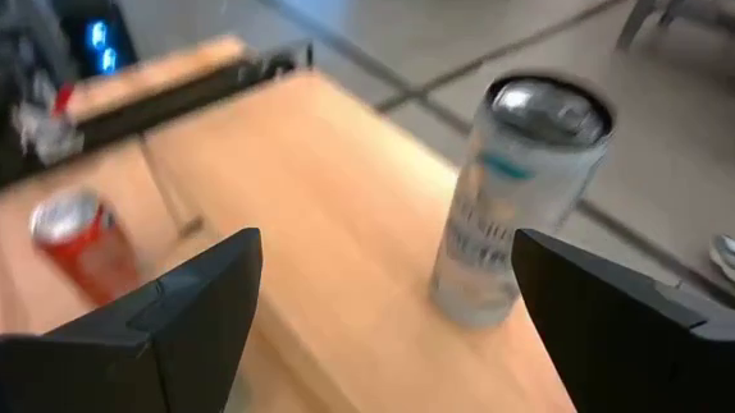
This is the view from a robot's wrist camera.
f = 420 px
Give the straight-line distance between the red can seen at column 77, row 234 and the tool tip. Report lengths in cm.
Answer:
34.3 centimetres
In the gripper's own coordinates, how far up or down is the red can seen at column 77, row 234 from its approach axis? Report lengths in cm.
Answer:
down: 10.9 centimetres
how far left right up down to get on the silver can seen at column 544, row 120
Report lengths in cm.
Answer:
right: 6.9 centimetres and up: 1.7 centimetres
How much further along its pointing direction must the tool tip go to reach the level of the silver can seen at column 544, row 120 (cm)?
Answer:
8.0 centimetres
